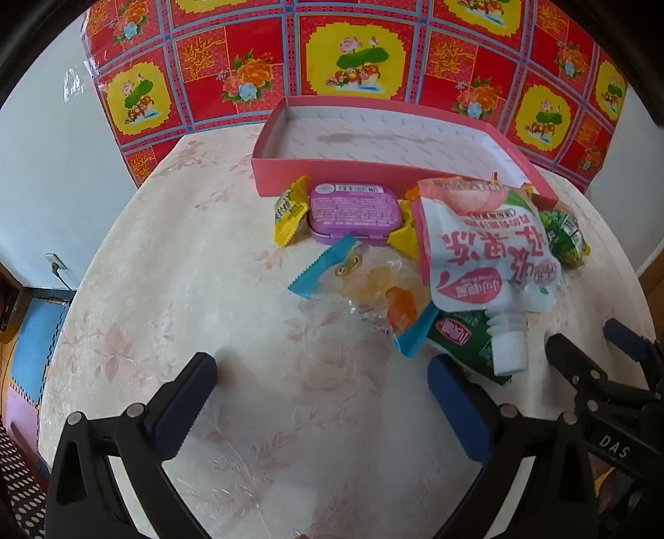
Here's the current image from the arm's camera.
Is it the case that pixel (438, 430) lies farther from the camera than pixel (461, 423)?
Yes.
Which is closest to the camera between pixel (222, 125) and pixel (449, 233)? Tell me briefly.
Between pixel (222, 125) and pixel (449, 233), the one closer to the camera is pixel (449, 233).
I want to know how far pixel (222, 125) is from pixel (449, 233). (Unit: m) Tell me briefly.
A straight line from pixel (222, 125) to pixel (449, 233) would be 0.321 m long.
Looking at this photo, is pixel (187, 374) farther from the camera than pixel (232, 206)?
No.
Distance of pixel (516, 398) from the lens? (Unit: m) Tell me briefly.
Pixel (516, 398) lies at roughly 0.097 m from the camera.
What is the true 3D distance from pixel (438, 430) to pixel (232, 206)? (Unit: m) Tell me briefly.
The distance of pixel (438, 430) from pixel (232, 206) is about 0.191 m.
